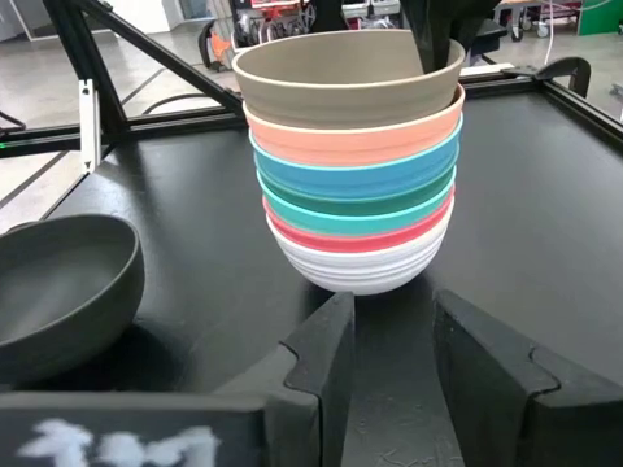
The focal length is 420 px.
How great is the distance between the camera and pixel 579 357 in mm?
278

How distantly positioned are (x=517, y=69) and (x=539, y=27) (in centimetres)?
556.9

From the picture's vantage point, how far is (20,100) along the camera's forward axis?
158.27 inches

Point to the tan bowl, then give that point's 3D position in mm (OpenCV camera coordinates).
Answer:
[348, 75], at (31, -129, 340)

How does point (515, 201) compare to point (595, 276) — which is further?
point (515, 201)

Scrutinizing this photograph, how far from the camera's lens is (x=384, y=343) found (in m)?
0.319

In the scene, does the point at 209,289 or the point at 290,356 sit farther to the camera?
the point at 209,289

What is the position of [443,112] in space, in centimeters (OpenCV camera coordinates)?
(7.6, -7.0, 23.4)

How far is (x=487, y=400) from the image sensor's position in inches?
2.70

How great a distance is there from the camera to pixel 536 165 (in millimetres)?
507

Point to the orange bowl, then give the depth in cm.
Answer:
(356, 136), 22.8 cm

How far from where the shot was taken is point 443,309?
3.68 inches

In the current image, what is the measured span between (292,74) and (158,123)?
1.780 feet

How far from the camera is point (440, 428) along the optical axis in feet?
0.838

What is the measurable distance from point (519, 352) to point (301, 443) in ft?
0.134

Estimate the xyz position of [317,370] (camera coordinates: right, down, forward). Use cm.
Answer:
(0.1, 2.1, 6.4)

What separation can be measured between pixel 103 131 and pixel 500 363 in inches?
32.39

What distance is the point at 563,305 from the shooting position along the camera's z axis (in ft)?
1.041

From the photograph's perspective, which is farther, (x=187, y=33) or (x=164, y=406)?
(x=187, y=33)
